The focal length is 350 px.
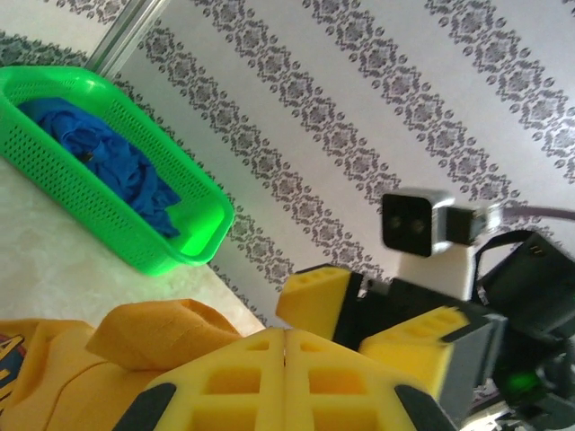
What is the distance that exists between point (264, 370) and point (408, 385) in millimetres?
27

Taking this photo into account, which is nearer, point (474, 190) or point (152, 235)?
point (152, 235)

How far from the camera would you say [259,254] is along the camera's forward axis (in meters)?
0.738

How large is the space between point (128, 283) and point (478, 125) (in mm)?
608

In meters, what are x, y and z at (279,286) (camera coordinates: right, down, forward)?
(-0.003, 0.145, 0.750)

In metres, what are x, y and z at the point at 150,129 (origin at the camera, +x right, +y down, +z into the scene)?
(-0.248, -0.168, 0.666)

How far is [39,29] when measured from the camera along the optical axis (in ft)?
1.765

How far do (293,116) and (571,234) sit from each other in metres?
0.523

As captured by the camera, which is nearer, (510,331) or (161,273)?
(510,331)

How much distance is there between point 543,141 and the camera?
0.566 meters

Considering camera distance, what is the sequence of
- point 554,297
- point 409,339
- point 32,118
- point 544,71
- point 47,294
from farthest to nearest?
point 544,71, point 32,118, point 47,294, point 554,297, point 409,339

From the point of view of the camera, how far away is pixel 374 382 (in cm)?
6.5

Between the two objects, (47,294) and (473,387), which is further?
(47,294)

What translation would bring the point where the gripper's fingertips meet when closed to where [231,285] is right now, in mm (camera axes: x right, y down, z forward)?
(-110, 113, 678)

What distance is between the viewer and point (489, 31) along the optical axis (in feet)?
1.774

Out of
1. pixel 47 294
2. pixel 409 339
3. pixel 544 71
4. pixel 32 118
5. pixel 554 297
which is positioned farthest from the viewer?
pixel 544 71

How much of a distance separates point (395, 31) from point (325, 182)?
0.275 meters

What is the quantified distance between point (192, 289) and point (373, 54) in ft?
1.649

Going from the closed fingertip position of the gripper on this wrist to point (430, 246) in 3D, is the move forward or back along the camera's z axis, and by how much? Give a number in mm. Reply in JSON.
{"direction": "forward", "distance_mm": 127}

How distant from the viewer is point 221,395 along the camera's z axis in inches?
2.39

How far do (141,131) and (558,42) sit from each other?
27.63 inches

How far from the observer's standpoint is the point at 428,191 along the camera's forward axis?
23.0cm

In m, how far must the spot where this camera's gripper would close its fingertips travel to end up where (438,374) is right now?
0.094

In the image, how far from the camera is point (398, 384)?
6.4cm

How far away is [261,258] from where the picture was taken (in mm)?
740

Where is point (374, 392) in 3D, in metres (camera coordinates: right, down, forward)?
(0.016, 0.031, 0.062)

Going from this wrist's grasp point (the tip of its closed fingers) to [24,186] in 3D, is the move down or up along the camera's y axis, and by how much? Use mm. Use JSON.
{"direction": "up", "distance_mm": 79}
